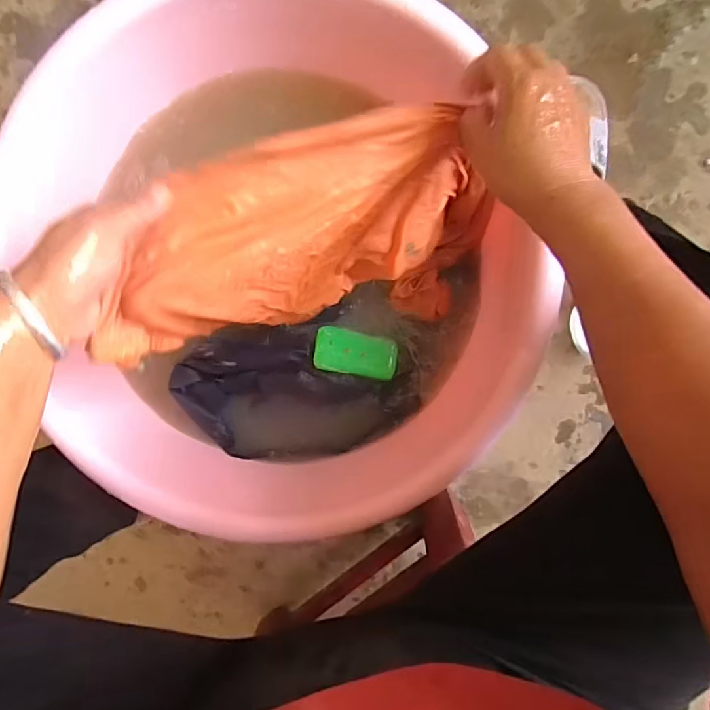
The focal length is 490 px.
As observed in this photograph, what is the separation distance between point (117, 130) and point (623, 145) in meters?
0.636

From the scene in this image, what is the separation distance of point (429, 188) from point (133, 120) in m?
0.362

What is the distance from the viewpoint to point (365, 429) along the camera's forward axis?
60.5cm

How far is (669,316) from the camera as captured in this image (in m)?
0.267

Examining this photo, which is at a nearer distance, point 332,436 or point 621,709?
point 621,709

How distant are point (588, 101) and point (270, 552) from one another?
2.461 feet

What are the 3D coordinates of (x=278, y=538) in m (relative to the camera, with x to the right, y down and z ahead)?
(-0.082, 0.195, 0.520)

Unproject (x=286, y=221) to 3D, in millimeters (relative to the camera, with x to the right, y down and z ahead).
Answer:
(-51, -99, 362)

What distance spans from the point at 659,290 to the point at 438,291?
326mm

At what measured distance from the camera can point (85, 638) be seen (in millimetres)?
376

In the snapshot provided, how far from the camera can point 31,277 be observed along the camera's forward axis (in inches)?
11.34

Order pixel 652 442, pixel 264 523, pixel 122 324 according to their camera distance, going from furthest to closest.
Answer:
1. pixel 264 523
2. pixel 122 324
3. pixel 652 442

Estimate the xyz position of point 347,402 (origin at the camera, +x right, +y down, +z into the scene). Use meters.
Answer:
(-0.009, 0.058, 0.600)

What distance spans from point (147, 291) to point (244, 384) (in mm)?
274

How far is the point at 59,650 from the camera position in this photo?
365 mm

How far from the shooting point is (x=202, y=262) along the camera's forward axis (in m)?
0.350

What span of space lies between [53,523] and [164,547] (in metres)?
0.269

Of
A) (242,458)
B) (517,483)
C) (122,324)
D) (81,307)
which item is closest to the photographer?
(81,307)

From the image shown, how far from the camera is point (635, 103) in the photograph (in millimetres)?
640

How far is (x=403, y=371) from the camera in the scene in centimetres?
60.7

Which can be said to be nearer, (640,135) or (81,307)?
(81,307)

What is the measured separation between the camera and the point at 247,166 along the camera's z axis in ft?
1.153
